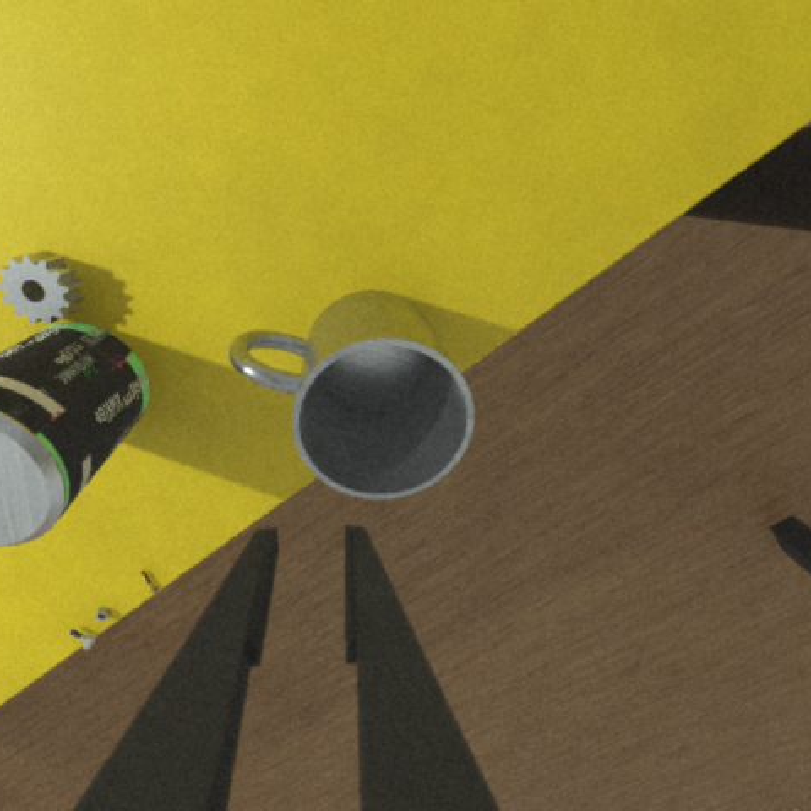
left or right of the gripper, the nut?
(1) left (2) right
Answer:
1
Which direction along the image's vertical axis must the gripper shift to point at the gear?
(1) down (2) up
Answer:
2
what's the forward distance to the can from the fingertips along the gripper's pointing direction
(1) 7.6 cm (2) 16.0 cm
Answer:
1
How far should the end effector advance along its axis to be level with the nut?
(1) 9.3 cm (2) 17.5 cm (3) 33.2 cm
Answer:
2
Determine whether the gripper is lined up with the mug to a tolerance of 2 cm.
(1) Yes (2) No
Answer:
2
